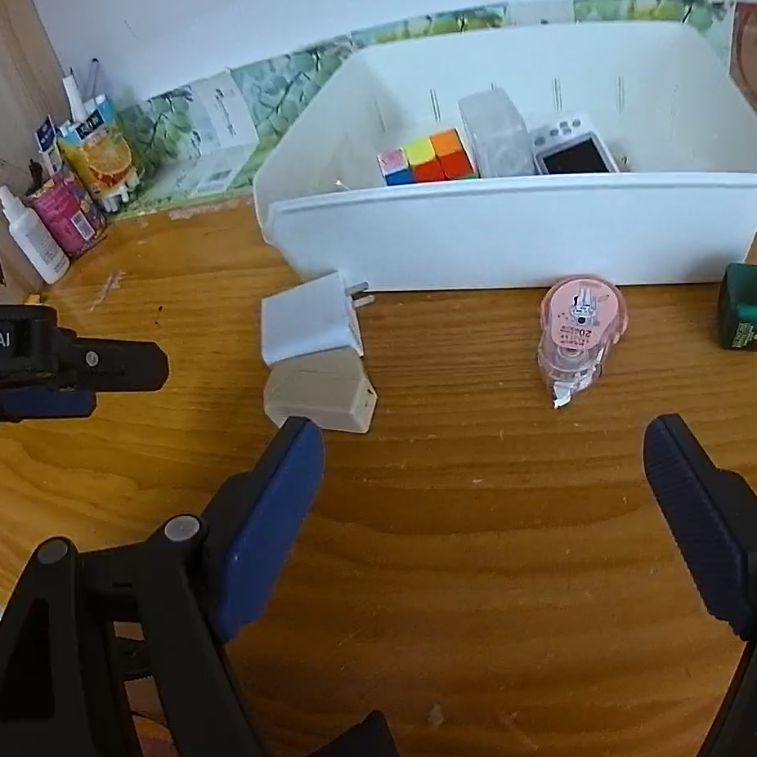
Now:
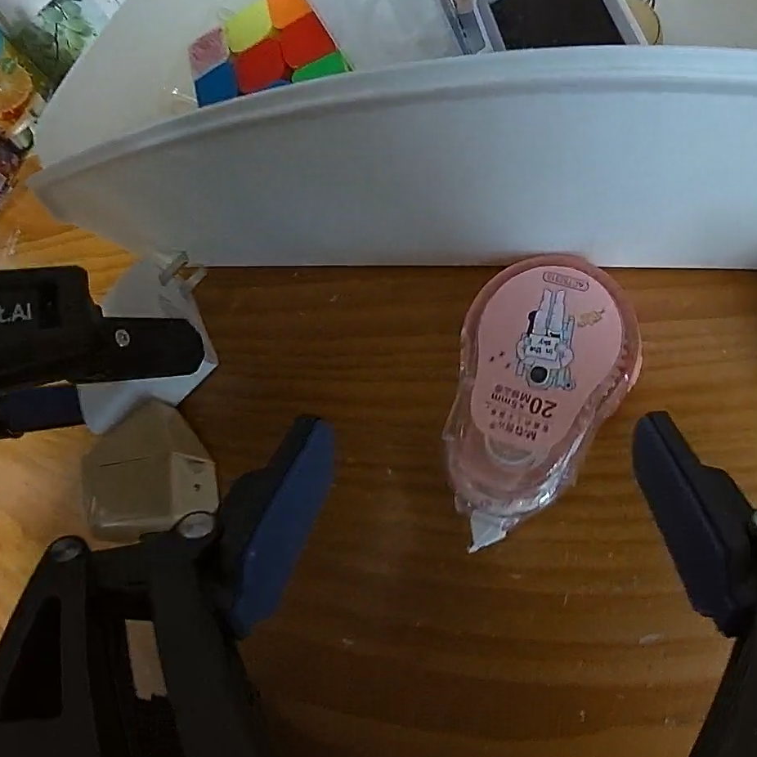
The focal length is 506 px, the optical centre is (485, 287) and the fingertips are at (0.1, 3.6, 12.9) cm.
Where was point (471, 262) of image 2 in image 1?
[536, 284]
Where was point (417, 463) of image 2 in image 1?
[514, 378]
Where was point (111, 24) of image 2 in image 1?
[299, 126]
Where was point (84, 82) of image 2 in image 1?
[288, 157]
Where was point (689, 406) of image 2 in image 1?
[653, 343]
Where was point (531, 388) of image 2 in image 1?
[579, 326]
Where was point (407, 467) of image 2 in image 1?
[508, 380]
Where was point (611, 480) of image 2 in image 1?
[618, 375]
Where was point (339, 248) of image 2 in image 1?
[464, 276]
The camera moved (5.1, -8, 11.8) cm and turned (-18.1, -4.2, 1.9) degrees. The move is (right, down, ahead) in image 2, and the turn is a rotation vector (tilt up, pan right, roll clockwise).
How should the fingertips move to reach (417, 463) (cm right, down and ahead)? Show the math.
Match in image 1: (514, 378)
Lens distortion: small
Without the rotation = (514, 378) rotated by (18.1, 4.2, -1.9) degrees = (552, 215)
Parallax in y = 215 - 463 = -248 px
Pixels from centre = 215 - 287 = -72 px
Depth = (focal length * move down - pixels from centre * move ahead) / parallax = (506 * (-8) - (-72) * 11.8) / (-248) = (-4048 - (-849.6)) / (-248) = -3198.4 / (-248) = 12.9 cm
Right of the camera: about -1.8 cm
Down from the camera: about 4.7 cm
From the fingertips = (right, down, depth) - fingertips = (-1.8, 4.7, 12.9) - (0.1, 3.6, 12.9) = (-1.9, 1.1, 0.0) cm
Between the fingers? maybe
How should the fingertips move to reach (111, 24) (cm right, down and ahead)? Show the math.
Match in image 1: (299, 126)
Lens distortion: too large to triangulate
Depth by eye: about 16.1 cm
Right of the camera: about -17.3 cm
Down from the camera: about -12.1 cm
From the fingertips = (right, down, depth) - fingertips = (-17.3, -12.1, 16.1) - (0.1, 3.6, 12.9) = (-17.4, -15.7, 3.2) cm
Between the fingers? no
